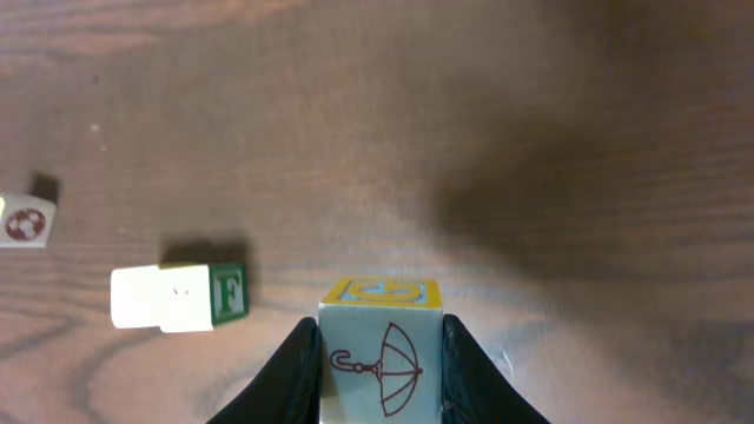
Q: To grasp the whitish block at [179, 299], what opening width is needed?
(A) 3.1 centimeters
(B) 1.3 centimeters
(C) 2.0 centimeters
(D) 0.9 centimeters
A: (A)
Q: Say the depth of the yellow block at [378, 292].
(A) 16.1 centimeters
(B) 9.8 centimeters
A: (B)
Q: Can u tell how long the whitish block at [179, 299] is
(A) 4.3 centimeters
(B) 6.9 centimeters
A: (B)
